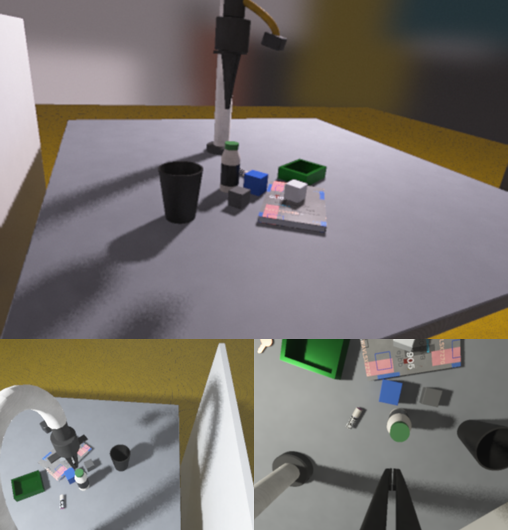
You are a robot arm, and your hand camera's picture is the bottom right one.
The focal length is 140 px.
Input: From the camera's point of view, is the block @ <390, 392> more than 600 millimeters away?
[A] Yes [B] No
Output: [B]
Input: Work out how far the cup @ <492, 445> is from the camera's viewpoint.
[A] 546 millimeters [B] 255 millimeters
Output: [B]
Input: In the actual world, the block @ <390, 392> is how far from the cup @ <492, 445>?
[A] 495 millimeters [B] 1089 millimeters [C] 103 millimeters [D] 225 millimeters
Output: [D]
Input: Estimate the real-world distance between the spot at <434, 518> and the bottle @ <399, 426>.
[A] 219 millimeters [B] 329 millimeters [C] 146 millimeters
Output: [B]
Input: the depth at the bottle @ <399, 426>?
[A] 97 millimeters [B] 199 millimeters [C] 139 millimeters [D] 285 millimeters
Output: [B]
